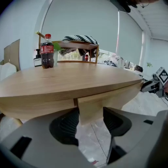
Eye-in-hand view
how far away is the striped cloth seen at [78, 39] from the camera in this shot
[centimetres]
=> Maybe 39.1 cm.
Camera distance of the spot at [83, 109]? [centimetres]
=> 8.4 cm or so.
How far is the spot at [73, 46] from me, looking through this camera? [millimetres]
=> Close to 591 mm.
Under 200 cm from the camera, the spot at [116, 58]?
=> Yes.
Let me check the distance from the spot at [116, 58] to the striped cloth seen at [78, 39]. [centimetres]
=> Estimated: 99.4 cm.
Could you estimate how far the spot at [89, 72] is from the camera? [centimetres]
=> Around 15.3 cm.
